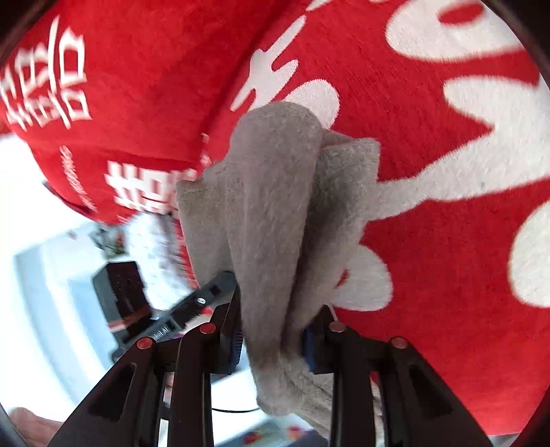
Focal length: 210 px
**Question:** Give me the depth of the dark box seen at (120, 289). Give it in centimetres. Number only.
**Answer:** 19

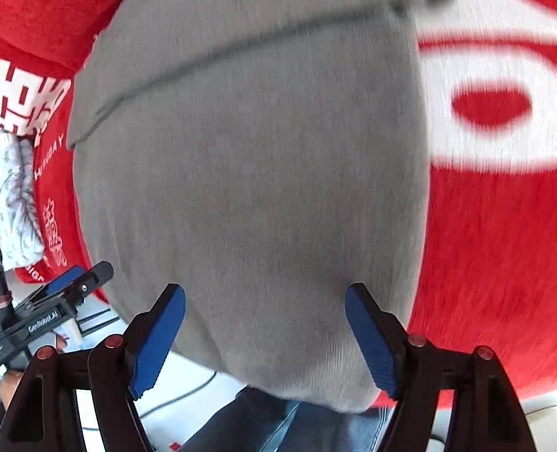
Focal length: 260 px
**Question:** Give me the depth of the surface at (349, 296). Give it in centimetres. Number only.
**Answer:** 11

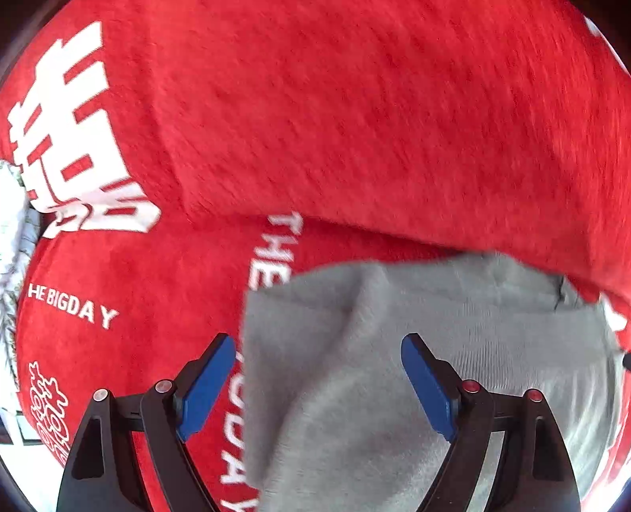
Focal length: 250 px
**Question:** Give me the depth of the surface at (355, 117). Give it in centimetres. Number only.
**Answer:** 11

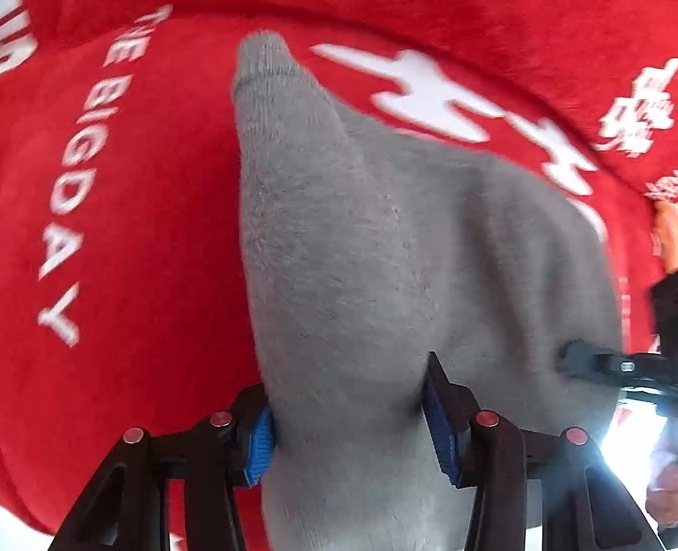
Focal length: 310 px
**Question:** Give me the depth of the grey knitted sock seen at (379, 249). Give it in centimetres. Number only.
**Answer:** 10

